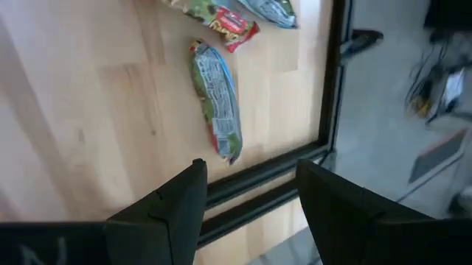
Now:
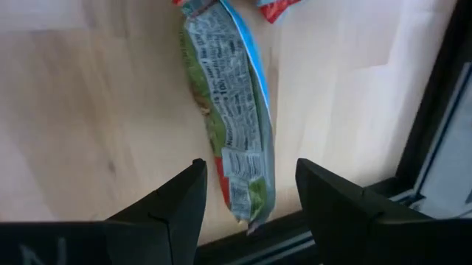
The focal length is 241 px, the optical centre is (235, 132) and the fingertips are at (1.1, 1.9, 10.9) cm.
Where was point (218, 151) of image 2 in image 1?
[210, 121]
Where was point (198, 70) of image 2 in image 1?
[200, 77]
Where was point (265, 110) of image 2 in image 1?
[234, 94]
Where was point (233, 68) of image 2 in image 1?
[216, 76]
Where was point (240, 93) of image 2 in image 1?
[220, 87]
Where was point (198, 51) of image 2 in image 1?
[200, 69]
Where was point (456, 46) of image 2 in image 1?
[333, 57]
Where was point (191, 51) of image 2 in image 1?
[197, 69]
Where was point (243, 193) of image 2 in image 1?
[225, 142]
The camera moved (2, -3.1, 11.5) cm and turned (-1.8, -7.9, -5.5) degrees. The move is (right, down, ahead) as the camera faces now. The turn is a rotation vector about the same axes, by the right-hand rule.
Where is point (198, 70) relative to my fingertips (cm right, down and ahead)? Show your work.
Match in image 1: (200, 77)
Lens distortion: small
Corrected for the turn = (200, 77) rotated by (1.8, 7.9, 5.5) degrees = (239, 68)
Disparity in x = 239 − 198 = 41 px
Pixels from centre = 239 − 235 = 4 px
Depth = (focal length × move right − pixels from centre × move ahead) / disparity = (241 × 2 − 4 × 11.5) / 41 = (482 − 46) / 41 = 436 / 41 = 10.6 cm
Right of the camera = (x − centre x) × depth / focal length = (198 − 235) × 10.6 / 241 = -1.6 cm
Down from the camera = (y − centre y) × depth / focal length = (70 − 132) × 10.6 / 241 = -2.7 cm
Offset = (right, down, depth) − fingertips = (-1.6, -2.7, 10.6) − (1.1, 1.9, 10.9) = (-2.7, -4.6, -0.3) cm
Would the fingertips close on that exact spot? no
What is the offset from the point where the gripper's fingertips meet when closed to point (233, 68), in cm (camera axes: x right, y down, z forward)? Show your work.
Match in image 1: (216, 76)
Lens distortion: small, but there's too little parallax to triangulate reliably
Depth ≈ 10.3 cm
Right of the camera = (x − centre x) × depth / focal length = (233 − 235) × 10.3 / 241 = -0.1 cm
Down from the camera = (y − centre y) × depth / focal length = (68 − 132) × 10.3 / 241 = -2.7 cm
Offset = (right, down, depth) − fingertips = (-0.1, -2.7, 10.3) − (1.1, 1.9, 10.9) = (-1.2, -4.6, -0.6) cm
Would the fingertips close on that exact spot? no
